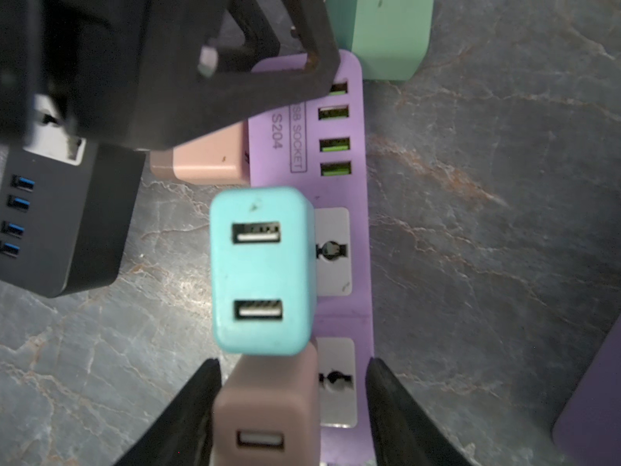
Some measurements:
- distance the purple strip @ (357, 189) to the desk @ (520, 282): 9.5 centimetres
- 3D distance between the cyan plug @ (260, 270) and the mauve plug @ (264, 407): 3.3 centimetres
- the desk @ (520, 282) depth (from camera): 13.5 centimetres
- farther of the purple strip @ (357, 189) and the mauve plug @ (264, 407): the purple strip
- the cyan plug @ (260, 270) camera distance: 6.6 centimetres
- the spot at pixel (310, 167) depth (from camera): 10.9 centimetres
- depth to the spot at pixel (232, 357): 14.4 centimetres
